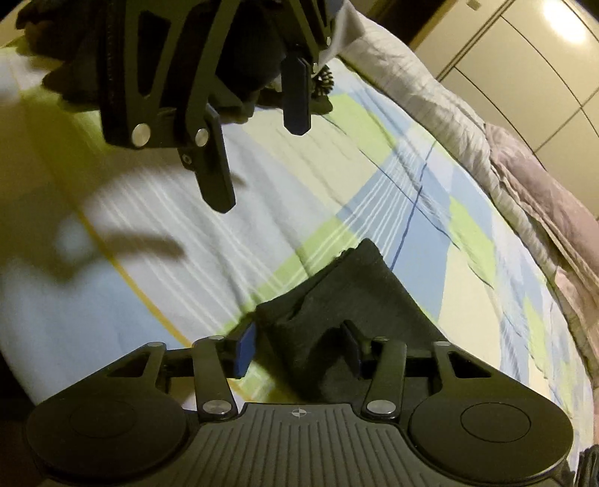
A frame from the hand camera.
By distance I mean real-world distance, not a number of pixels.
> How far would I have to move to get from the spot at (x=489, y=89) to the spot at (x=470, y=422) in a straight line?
Looks like 1978 mm.
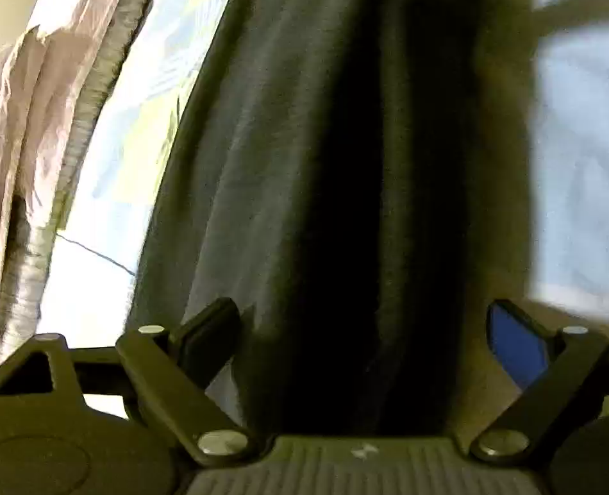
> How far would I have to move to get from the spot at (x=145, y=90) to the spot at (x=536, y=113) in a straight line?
Looks like 535 mm.
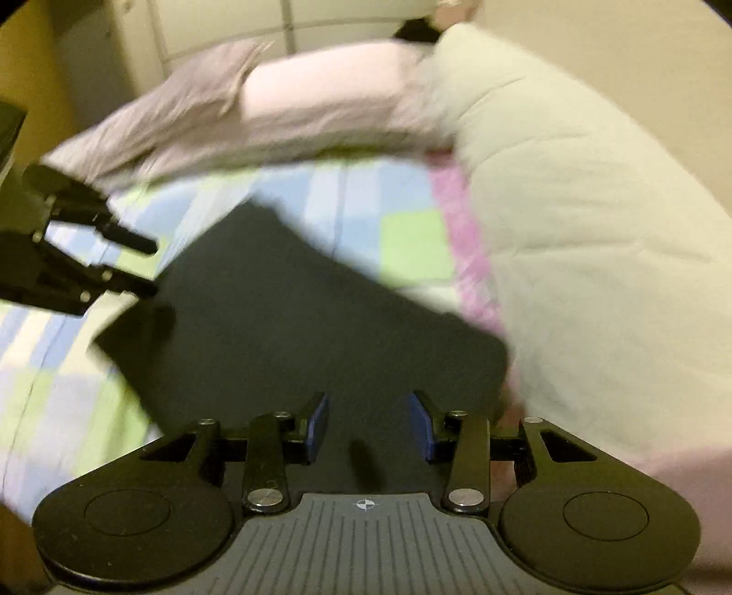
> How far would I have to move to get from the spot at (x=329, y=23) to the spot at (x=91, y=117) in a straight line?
Looks like 1867 mm.
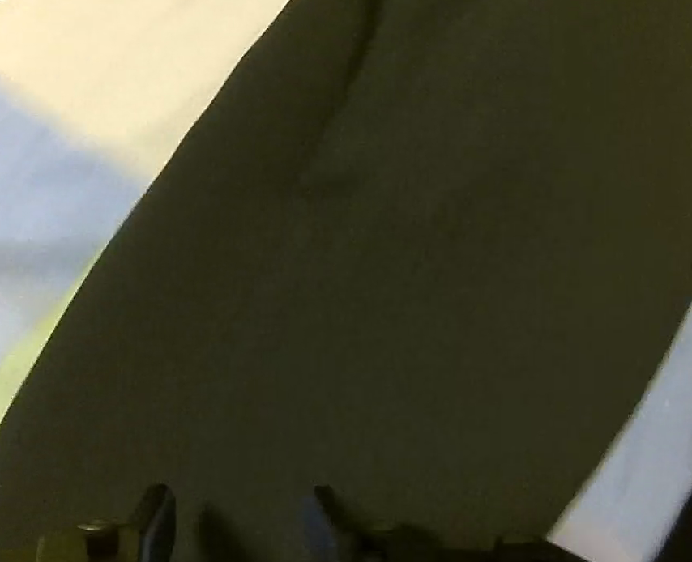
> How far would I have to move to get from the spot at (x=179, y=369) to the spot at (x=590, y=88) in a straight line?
Looks like 190 mm.
